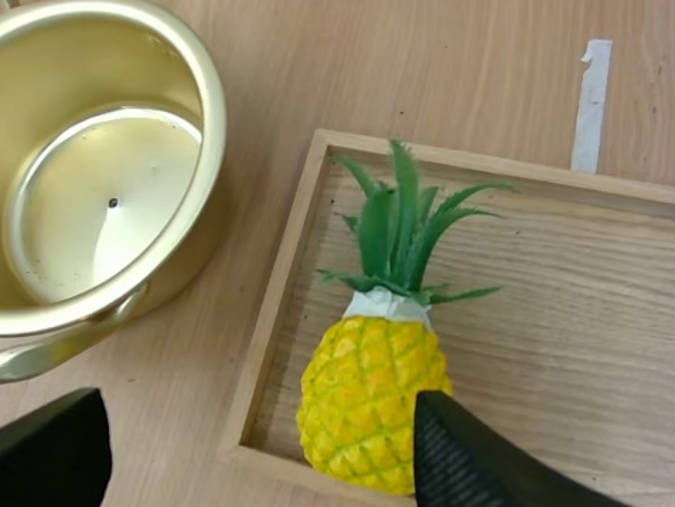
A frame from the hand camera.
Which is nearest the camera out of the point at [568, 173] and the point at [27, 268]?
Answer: The point at [568, 173].
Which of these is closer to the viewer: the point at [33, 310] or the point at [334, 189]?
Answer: The point at [33, 310].
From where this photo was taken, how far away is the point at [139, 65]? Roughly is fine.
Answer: 28 cm.
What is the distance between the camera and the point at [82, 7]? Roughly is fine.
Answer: 25 cm.
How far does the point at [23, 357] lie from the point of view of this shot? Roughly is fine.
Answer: 18 cm.
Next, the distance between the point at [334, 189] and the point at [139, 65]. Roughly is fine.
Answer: 12 cm.
